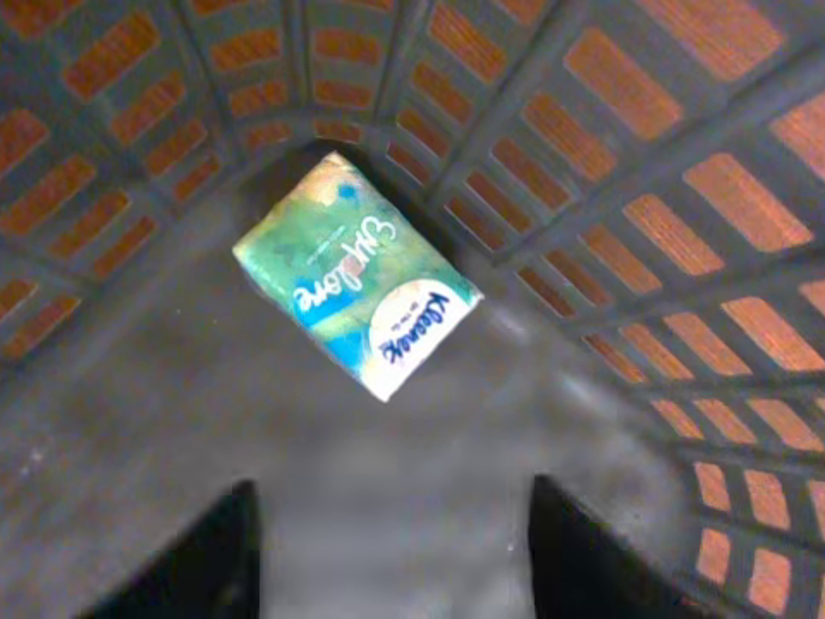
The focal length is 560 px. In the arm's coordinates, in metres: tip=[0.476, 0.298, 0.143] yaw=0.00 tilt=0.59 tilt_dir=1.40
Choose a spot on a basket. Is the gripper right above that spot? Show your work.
Basket: at (672, 205)
Going straight down, the gripper lands at: (360, 437)
Error right in the image ≈ 0.061 m
Error up in the image ≈ 0.060 m
Image right, in the arm's axes = (cos(yaw), sin(yaw)) = (cos(0.00), sin(0.00)) = (1.000, 0.000)
Image up, in the arm's axes = (-sin(yaw), cos(yaw)) = (0.000, 1.000)
Move = error right · image right + error up · image up = 0.061 · (1.000, 0.000) + 0.060 · (0.000, 1.000) = (0.061, 0.060) m
New position = tip + move = (0.476, 0.298) + (0.061, 0.060) = (0.537, 0.358) m
Length of the move = √(0.061² + 0.060²) = 0.086 m
Lined up (within 0.02 m)? 0.086 ≥ 0.02, so no
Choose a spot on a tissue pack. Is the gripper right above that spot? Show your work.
Tissue pack: at (356, 274)
Going straight down, the gripper lands at: (360, 437)
Error right in the image ≈ -0.004 m
Error up in the image ≈ 0.057 m
Image right, in the arm's axes = (cos(yaw), sin(yaw)) = (cos(0.00), sin(0.00)) = (1.000, 0.000)
Image up, in the arm's axes = (-sin(yaw), cos(yaw)) = (0.000, 1.000)
Move = error right · image right + error up · image up = -0.004 · (1.000, 0.000) + 0.057 · (0.000, 1.000) = (-0.004, 0.057) m
New position = tip + move = (0.476, 0.298) + (-0.004, 0.057) = (0.472, 0.355) m
Length of the move = √((-0.004)² + 0.057²) = 0.057 m
Lined up (within 0.02 m)? 0.057 ≥ 0.02, so no
